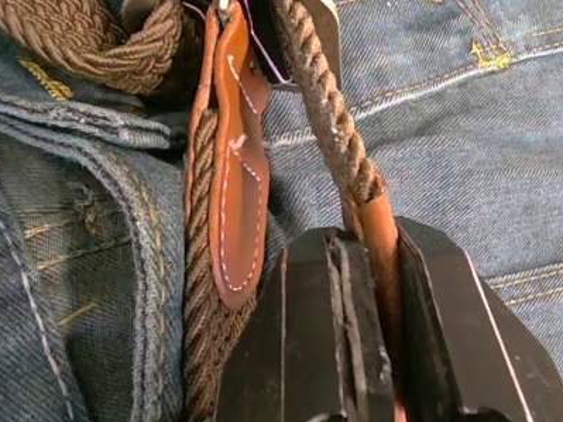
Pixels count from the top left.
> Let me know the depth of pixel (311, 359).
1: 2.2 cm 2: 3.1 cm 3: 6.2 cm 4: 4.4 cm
3
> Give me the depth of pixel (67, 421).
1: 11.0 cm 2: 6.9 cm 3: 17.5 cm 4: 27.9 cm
1
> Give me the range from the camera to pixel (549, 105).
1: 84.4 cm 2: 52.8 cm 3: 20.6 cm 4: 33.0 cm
3
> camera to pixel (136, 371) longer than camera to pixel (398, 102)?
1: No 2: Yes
1
